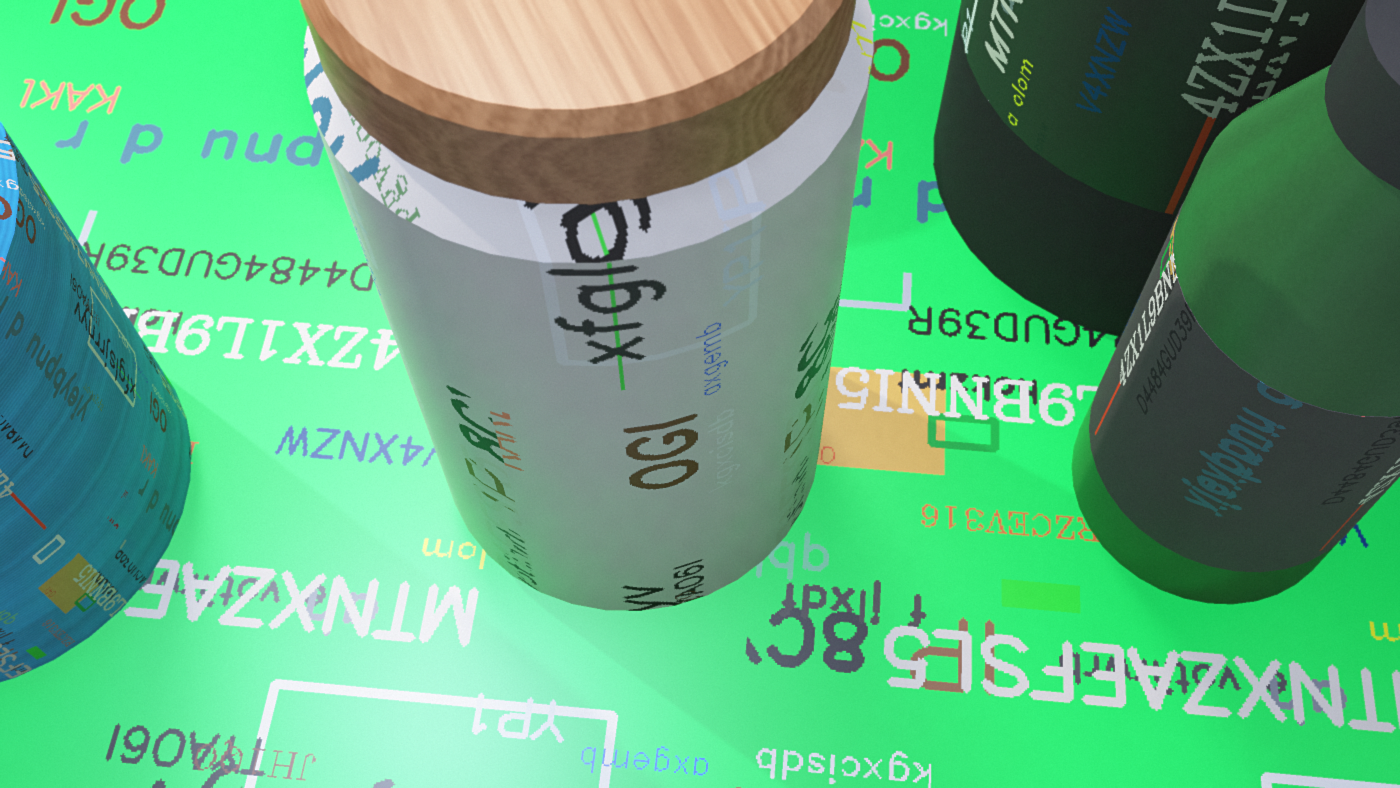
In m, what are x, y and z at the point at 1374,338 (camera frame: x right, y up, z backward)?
(0.086, 0.007, -0.186)

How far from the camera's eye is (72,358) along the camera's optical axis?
21.7cm

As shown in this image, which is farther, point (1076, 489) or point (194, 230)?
point (194, 230)

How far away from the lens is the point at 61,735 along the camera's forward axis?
248 millimetres

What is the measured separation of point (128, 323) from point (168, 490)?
0.098 ft

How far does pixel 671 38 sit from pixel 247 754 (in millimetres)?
156

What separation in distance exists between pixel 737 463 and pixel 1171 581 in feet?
0.295

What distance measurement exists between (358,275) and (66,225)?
74 millimetres

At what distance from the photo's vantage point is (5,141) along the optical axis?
0.206 m

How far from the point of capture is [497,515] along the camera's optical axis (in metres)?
0.232

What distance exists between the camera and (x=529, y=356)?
0.179m

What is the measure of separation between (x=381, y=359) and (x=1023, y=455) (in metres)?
0.125

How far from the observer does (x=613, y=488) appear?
21.0cm

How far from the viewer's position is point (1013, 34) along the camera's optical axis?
0.246 m

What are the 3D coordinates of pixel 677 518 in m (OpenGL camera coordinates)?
(-0.003, -0.019, -0.222)

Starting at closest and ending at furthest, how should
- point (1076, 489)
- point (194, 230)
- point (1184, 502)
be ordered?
point (1184, 502)
point (1076, 489)
point (194, 230)

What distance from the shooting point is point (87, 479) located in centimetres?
22.8

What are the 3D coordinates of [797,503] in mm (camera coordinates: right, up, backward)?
(17, -19, -254)

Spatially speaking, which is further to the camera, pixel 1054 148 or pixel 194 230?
pixel 194 230

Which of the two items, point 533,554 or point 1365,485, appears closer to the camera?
point 1365,485

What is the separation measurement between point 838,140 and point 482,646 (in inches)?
4.97

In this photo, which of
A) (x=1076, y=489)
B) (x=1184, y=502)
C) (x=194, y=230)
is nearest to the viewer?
(x=1184, y=502)

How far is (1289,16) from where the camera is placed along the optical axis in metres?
0.208
